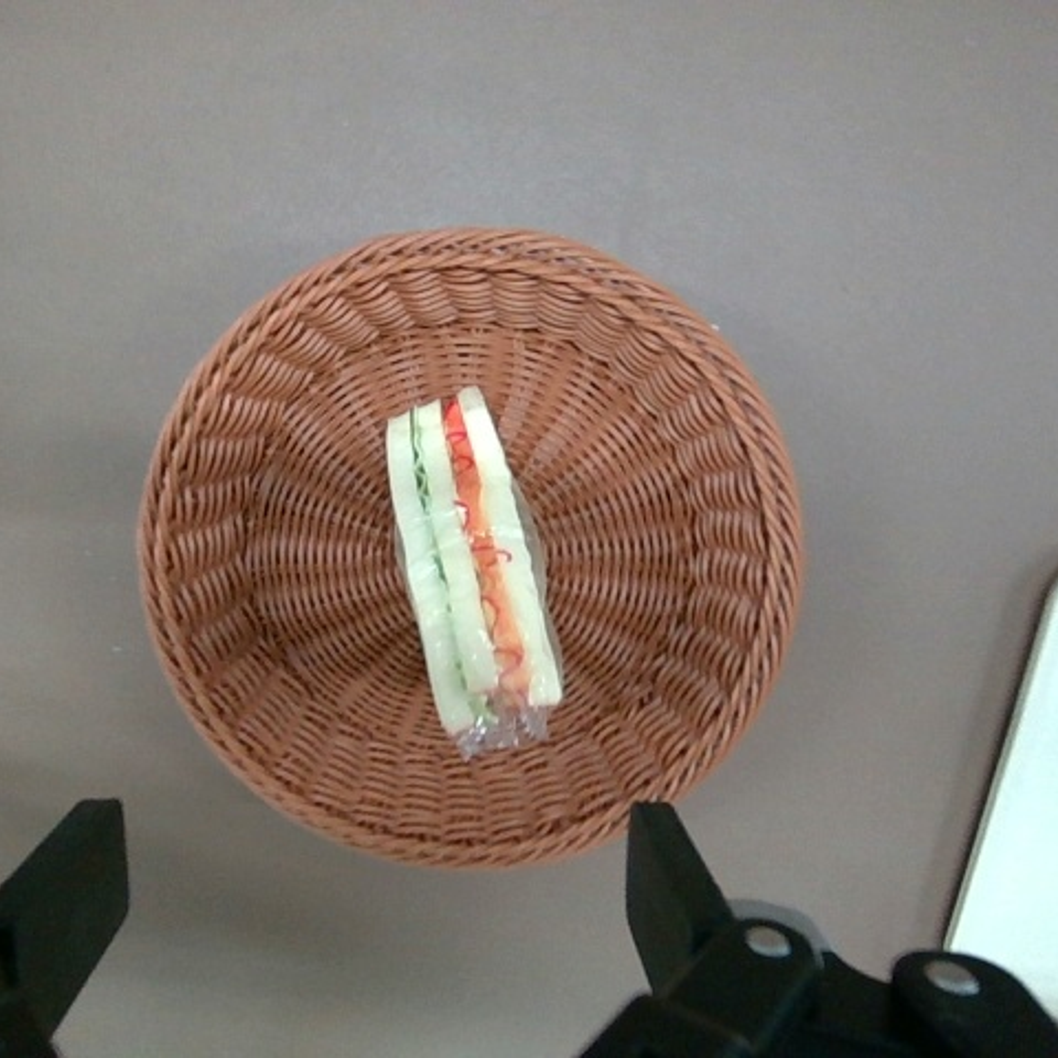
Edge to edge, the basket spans 291 mm.
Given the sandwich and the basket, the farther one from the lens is the basket.
